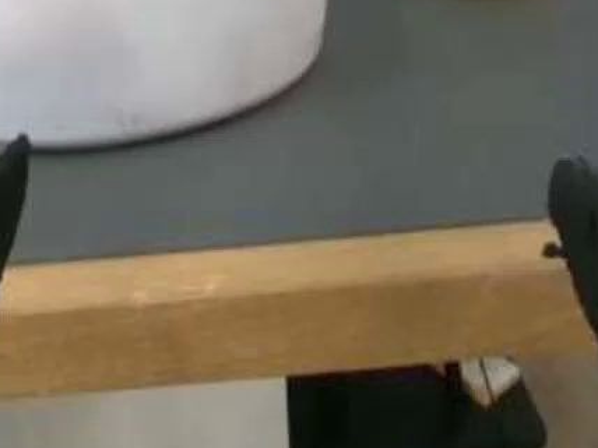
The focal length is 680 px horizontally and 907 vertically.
distance from camera to the point at (513, 150)? Report lengths in m.
Answer: 0.234 meters
What is the distance between the camera and the point at (23, 297)? Report lengths in m.
Answer: 0.177 meters
what depth is the point at (354, 200) at
Report lengths in m.
Answer: 0.211 meters
Depth estimate for the point at (92, 34), please. Report lengths in m.
Answer: 0.218 meters
Out of the point at (45, 440) and the point at (573, 236), which is closer in?
Answer: The point at (573, 236)
Say how far the point at (45, 440) is from the point at (354, 200). Report lengths in m.
Answer: 0.964 meters
Could you estimate how far the point at (496, 83) is from the camera? Report lengths in m.
Answer: 0.282 meters
Let me check the distance from the point at (573, 236) to the point at (496, 83). Report lengths in m.
Answer: 0.167 meters
